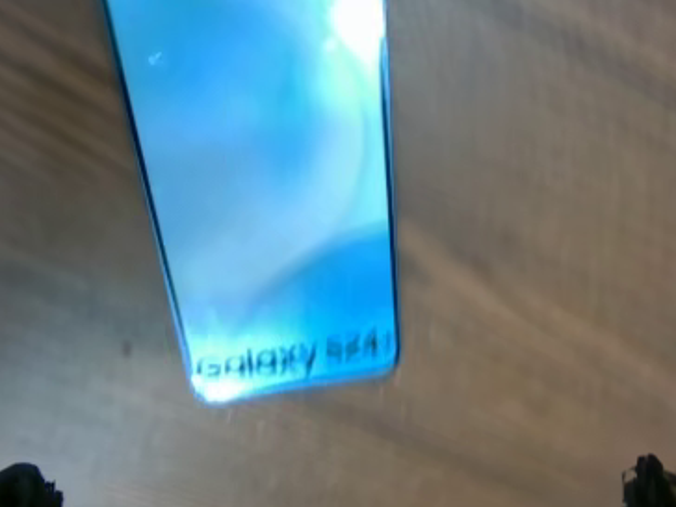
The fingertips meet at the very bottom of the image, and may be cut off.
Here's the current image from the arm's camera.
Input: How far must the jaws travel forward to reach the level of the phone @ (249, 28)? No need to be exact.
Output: 4 inches.
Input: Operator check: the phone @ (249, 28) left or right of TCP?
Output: Left.
